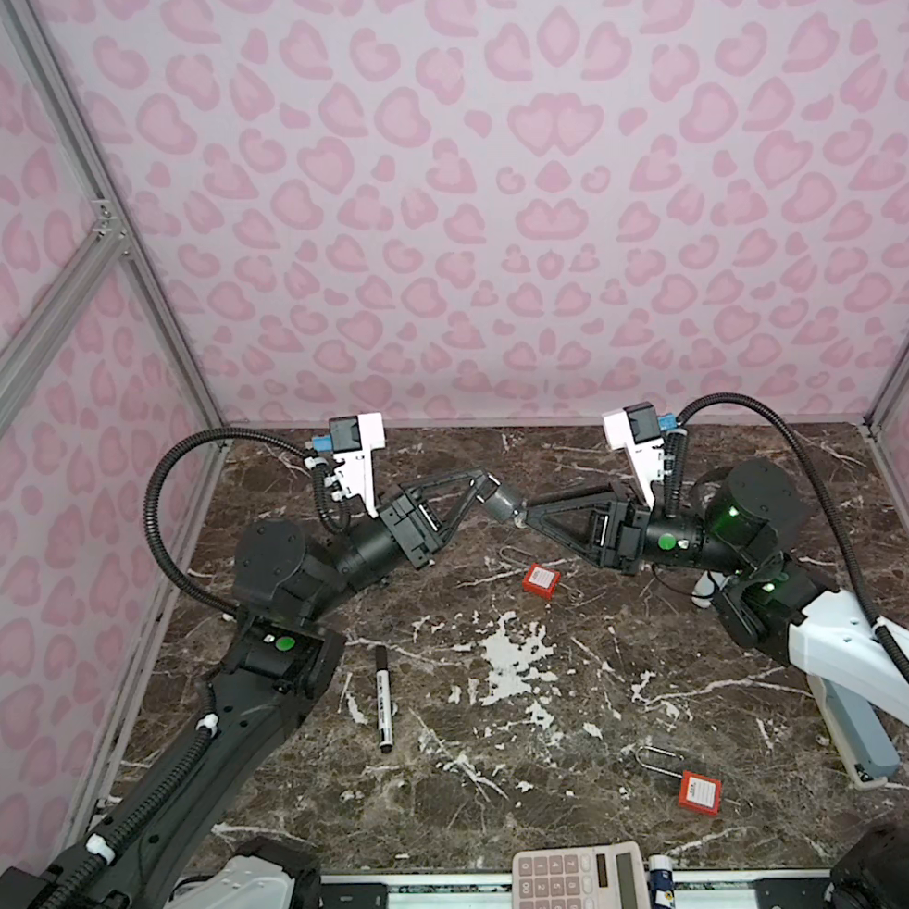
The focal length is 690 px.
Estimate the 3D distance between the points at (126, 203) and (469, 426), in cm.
60.4
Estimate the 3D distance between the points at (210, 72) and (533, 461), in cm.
69.9
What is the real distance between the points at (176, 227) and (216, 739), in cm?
77.5
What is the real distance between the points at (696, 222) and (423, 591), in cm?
66.0
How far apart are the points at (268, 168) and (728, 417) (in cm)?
85.6
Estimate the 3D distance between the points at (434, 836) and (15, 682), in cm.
51.2
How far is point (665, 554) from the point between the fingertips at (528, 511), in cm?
12.9
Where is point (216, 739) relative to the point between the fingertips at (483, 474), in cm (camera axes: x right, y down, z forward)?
-18.6, 19.2, -14.6
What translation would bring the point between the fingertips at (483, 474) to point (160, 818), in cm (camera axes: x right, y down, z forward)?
-20.0, 22.4, -19.6
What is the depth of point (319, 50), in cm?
82.3
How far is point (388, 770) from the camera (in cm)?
85.6
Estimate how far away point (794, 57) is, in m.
0.834
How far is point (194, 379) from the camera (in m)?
1.161
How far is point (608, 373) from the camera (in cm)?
119.8
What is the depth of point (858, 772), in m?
0.836
